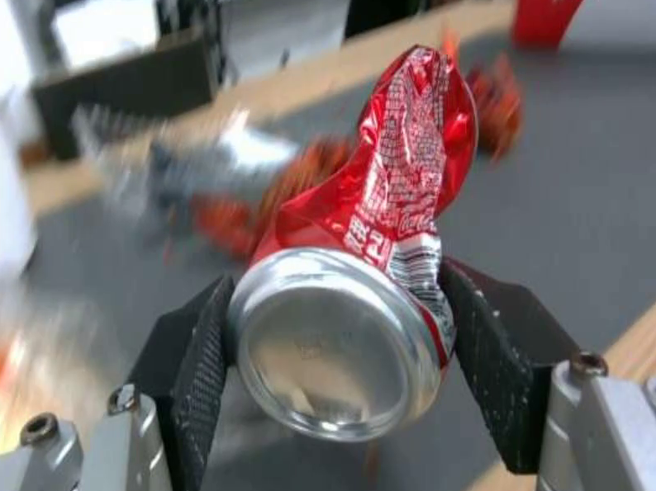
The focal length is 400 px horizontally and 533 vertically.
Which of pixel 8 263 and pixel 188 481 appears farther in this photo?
pixel 8 263

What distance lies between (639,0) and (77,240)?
0.567 m

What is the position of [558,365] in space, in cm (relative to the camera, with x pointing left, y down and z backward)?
(-5.0, 2.0, -9.0)

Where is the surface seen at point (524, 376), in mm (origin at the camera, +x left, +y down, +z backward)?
(-44, 22, -92)

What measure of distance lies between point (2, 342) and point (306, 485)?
107 mm

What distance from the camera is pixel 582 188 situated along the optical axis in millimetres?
269

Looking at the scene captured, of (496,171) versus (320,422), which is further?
(496,171)

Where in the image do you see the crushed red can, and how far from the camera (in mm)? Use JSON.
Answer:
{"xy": [367, 233], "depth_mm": 133}

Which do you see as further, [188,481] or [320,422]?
[320,422]

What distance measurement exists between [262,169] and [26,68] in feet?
1.282

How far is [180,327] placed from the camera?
0.109 m

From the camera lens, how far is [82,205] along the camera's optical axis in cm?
36.6

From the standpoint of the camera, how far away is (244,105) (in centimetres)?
56.8

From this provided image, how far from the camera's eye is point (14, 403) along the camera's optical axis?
117 mm

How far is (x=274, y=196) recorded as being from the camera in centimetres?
26.2

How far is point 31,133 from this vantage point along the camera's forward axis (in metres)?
0.512

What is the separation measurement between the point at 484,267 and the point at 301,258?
13.8cm

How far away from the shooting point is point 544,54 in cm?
51.9
